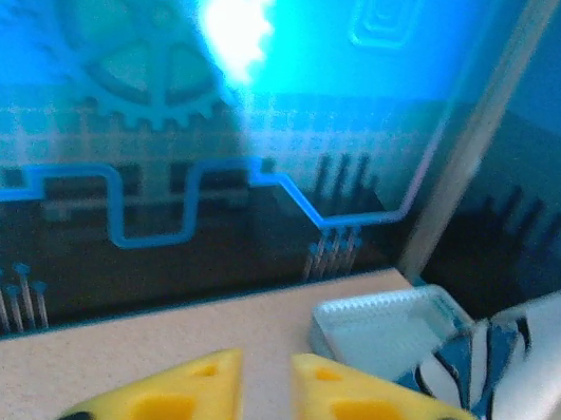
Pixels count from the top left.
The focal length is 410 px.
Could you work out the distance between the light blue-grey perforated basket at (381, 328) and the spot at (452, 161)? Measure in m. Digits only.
0.366
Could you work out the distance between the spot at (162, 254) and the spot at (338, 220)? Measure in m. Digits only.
0.349
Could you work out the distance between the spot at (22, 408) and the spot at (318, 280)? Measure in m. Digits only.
0.588
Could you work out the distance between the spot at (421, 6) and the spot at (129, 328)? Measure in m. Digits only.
0.691
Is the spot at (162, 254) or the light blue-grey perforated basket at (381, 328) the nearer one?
spot at (162, 254)
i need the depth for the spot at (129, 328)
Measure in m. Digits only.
0.683
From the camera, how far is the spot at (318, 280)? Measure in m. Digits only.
0.909
